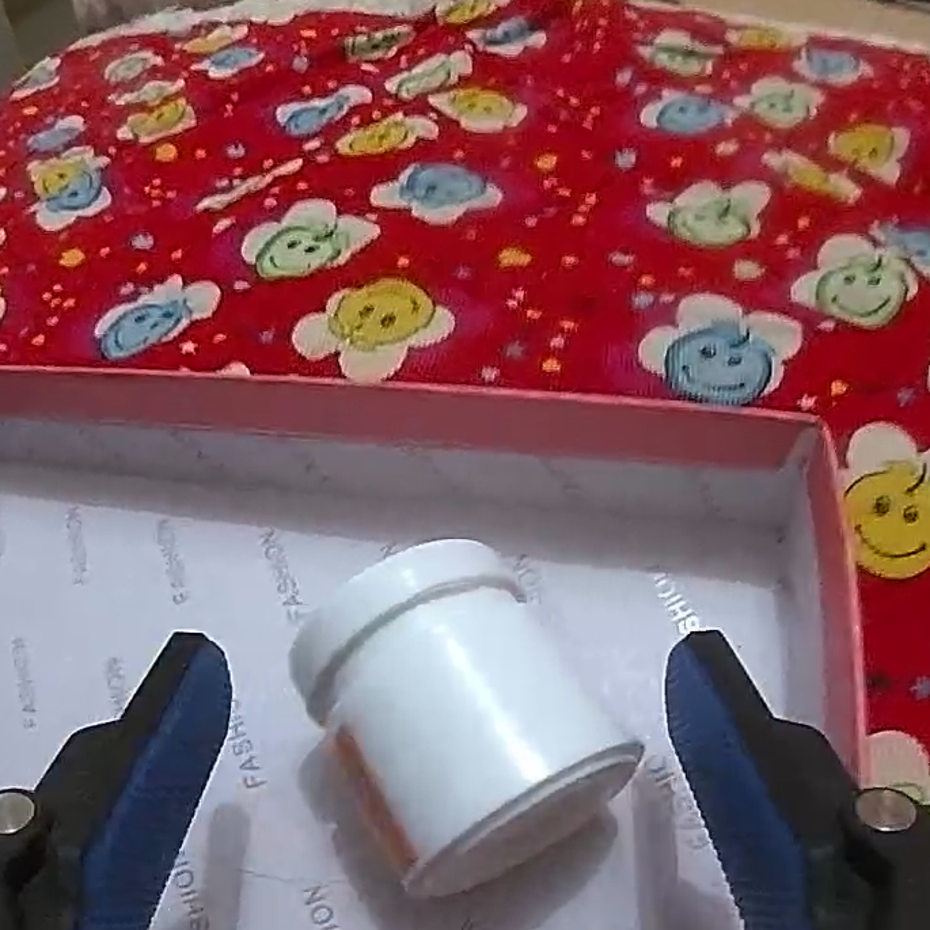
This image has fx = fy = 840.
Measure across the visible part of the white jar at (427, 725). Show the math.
Actual size ≈ 3.6 cm
Edges: (346, 772), (558, 651)
Size in the image = √((558 − 346)² + (772 − 651)²) = 244 px
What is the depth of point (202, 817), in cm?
13.9
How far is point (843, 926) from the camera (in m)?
0.062
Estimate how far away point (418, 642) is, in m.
0.118
